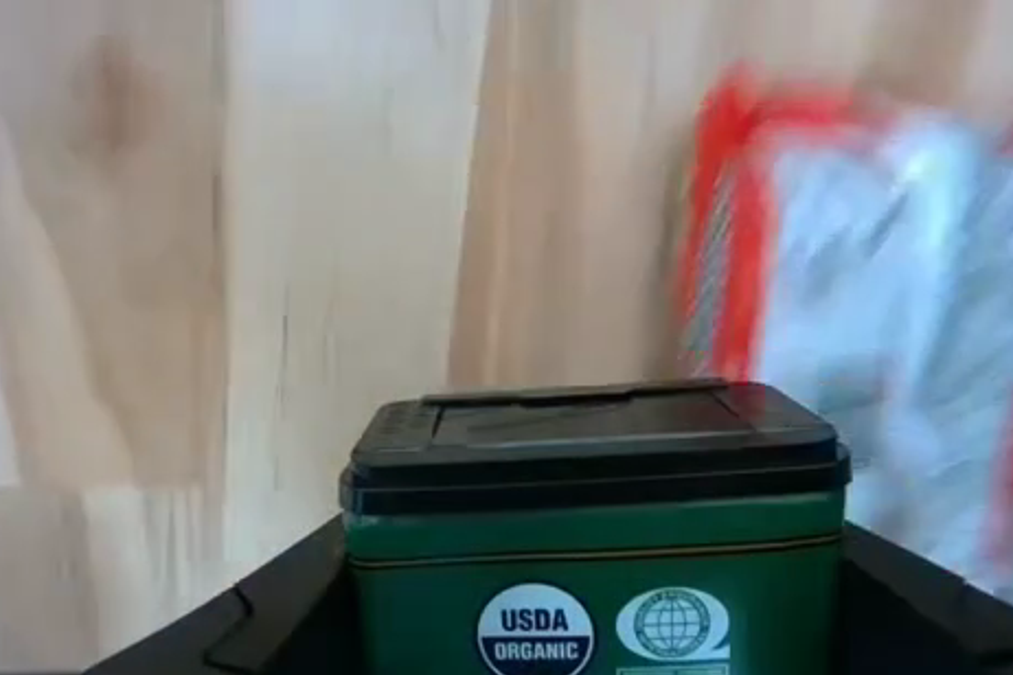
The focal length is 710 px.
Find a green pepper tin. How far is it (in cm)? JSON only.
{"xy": [590, 614], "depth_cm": 7.6}
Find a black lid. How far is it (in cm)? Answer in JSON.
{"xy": [590, 439], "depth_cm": 7.8}
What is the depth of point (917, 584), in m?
0.07
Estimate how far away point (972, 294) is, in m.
0.16
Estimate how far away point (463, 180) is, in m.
0.14
